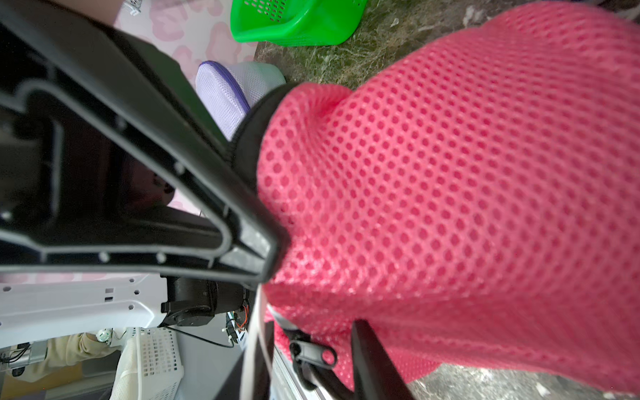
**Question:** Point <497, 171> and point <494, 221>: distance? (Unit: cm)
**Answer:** Close to 1.3cm.

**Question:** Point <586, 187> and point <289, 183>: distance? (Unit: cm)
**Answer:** Close to 8.4cm.

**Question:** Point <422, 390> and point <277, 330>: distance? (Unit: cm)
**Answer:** Close to 21.9cm.

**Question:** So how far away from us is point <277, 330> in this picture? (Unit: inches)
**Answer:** The camera is 3.5in from point <277, 330>.

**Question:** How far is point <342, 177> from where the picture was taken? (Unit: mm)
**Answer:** Maybe 69mm.

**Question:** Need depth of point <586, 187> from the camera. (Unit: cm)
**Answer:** 7.1cm, roughly.

